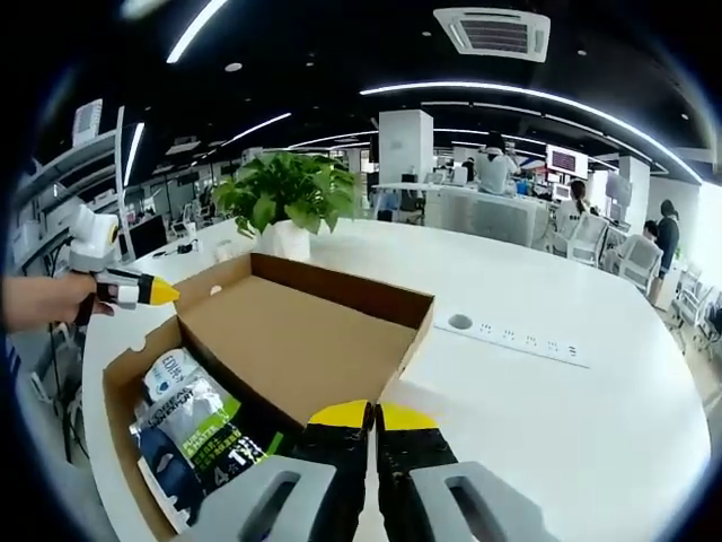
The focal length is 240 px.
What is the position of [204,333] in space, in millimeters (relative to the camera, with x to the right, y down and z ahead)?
(-194, 49, 224)

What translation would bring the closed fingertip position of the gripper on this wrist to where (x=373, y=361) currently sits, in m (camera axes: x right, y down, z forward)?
(-0.010, 0.004, 0.068)

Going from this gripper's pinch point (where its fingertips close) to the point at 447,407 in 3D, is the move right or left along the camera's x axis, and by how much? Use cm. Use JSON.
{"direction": "right", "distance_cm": 7.4}

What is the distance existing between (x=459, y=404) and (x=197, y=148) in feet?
23.45

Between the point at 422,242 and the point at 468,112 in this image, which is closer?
the point at 422,242

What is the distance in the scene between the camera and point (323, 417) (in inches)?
3.57

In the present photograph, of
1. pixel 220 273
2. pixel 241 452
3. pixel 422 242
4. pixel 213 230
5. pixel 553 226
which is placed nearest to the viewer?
pixel 241 452

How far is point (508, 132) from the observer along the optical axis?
4.32 m

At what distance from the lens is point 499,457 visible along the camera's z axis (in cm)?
17.2

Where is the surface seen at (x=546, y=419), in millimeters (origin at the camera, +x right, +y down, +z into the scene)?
(207, 152, 196)

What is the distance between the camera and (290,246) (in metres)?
0.57

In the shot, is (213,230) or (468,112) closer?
(213,230)

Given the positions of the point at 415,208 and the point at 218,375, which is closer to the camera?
the point at 218,375

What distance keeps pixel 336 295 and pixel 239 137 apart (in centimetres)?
661.0

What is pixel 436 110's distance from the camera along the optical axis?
425.4cm

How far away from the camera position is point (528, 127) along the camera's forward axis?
12.415 feet

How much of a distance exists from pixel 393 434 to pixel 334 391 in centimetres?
10.0

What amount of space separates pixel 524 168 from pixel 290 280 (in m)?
6.68

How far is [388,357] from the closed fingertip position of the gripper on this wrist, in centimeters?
7.3

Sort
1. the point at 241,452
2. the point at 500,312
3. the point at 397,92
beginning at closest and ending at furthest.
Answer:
the point at 241,452
the point at 500,312
the point at 397,92

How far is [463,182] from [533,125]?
8.476ft

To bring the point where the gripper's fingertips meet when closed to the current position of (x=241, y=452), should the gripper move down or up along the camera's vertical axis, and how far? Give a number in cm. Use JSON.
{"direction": "down", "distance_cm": 6.5}

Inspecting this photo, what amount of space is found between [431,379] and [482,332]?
0.14 m

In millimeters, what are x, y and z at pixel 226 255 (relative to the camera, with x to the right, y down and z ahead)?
(-407, -100, 571)

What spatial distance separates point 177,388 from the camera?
16.7 centimetres

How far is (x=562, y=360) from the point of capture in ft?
0.89

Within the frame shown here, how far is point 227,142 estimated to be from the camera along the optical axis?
4.44 meters
